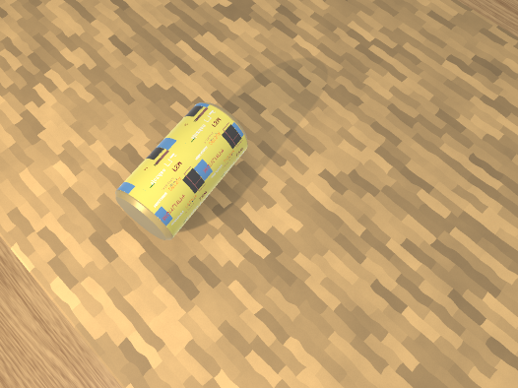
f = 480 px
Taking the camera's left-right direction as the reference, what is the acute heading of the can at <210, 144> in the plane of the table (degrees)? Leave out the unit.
55
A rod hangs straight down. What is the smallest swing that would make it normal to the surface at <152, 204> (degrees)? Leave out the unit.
19
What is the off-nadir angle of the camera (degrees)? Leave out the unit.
23
